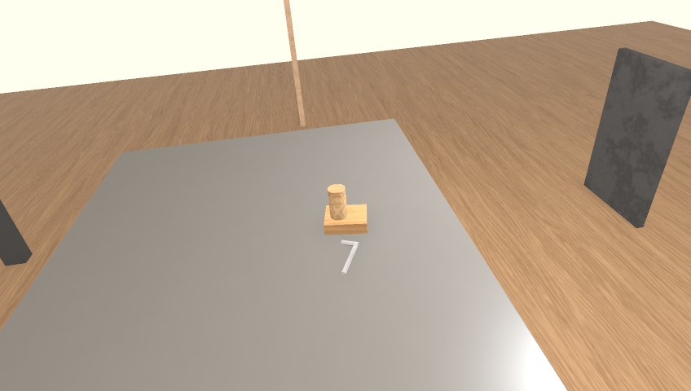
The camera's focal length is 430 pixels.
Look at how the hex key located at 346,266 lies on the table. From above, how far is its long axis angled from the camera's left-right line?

73 deg

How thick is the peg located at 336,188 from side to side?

3 centimetres

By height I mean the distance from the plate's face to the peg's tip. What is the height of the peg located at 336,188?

6 centimetres

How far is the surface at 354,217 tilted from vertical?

90 deg

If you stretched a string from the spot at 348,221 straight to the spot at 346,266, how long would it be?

11 centimetres

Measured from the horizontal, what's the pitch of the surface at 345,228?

88 deg

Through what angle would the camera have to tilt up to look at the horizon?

32 deg

